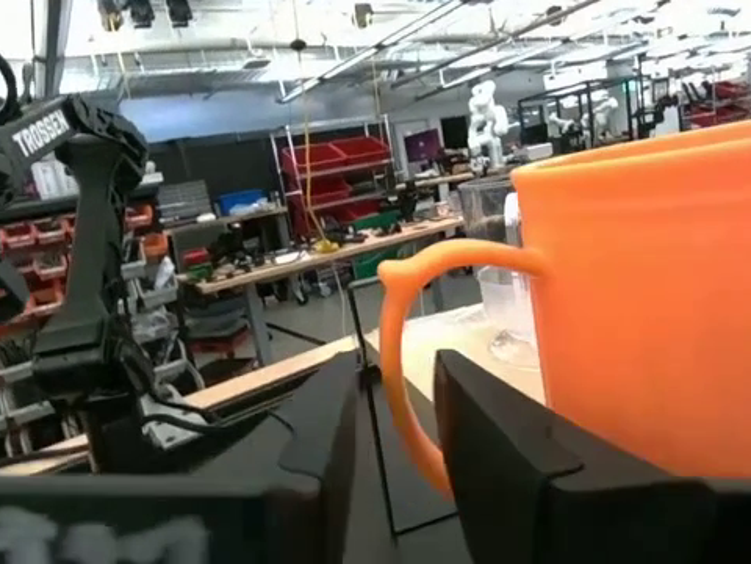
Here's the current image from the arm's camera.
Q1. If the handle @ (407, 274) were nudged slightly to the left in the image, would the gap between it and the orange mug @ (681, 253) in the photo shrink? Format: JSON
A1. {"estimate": "no"}

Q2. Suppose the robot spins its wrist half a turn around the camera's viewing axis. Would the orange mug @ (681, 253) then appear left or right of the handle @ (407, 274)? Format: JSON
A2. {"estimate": "left"}

